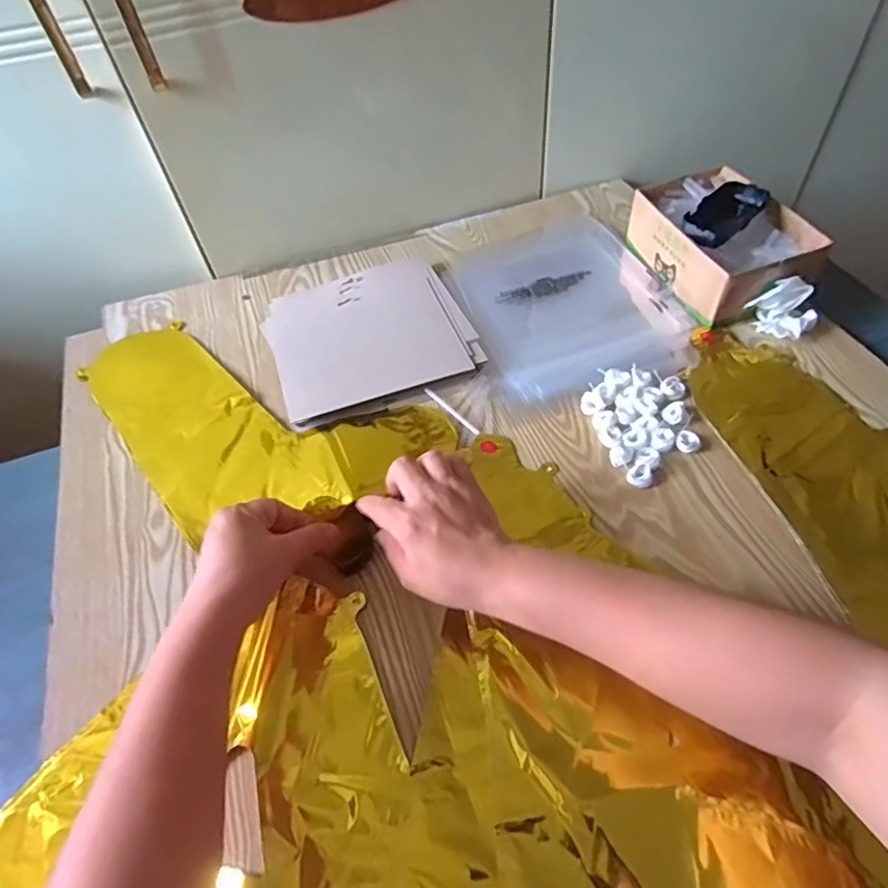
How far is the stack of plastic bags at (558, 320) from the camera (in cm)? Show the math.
Edge pixels: (489, 364), (678, 300)
Actual size ≈ 22.9 cm
Size in the image = √((678 - 489)² + (364 - 300)²) = 200 px
Focal length ≈ 580 px
Depth = focal length · actual size / size in the image = 580 · 22.9 / 200 = 66.4 cm
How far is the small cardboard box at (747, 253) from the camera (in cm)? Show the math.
Edge pixels: (627, 229), (831, 246)
Actual size ≈ 22.8 cm
Size in the image = √((831 - 627)² + (246 - 229)²) = 205 px
Depth = focal length · actual size / size in the image = 580 · 22.8 / 205 = 64.5 cm
